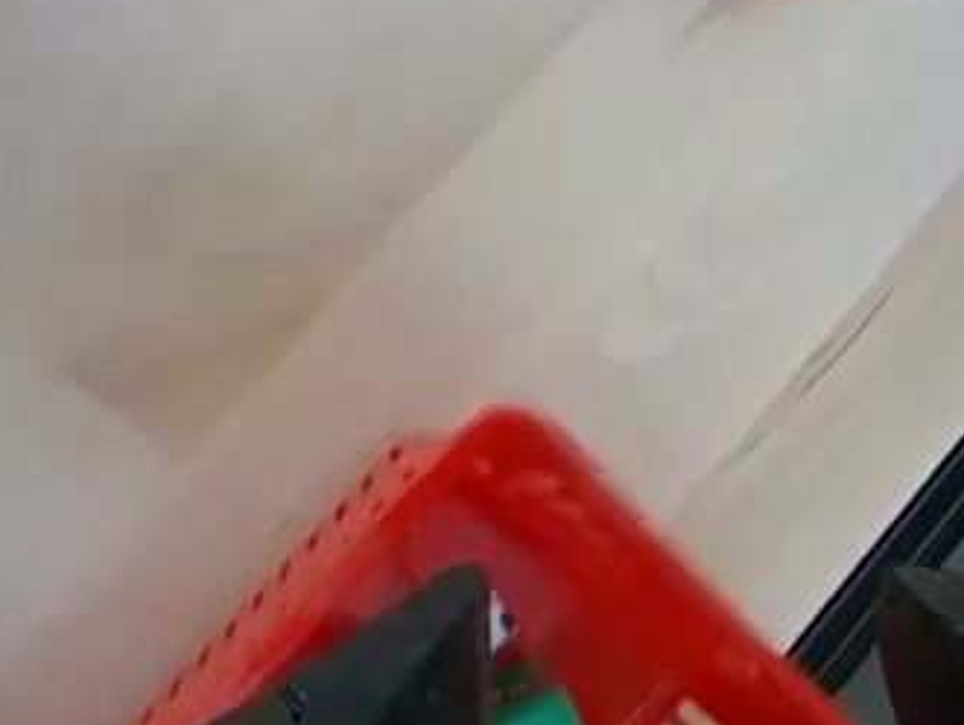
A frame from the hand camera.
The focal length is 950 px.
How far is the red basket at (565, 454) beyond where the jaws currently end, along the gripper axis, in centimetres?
3.1 centimetres
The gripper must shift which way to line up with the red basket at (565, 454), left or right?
left
